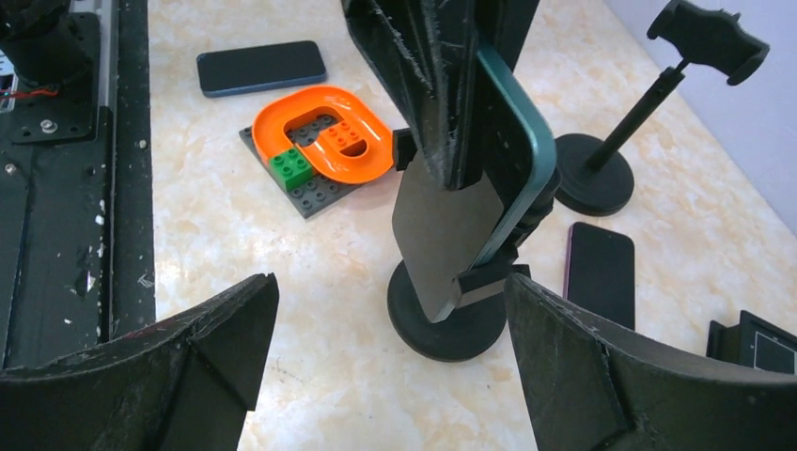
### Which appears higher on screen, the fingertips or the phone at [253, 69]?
The phone at [253, 69] is higher in the shot.

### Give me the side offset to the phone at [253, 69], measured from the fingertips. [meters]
Just about 0.169 m left.

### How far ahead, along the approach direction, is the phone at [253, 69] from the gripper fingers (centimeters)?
Around 37.7 cm to go.

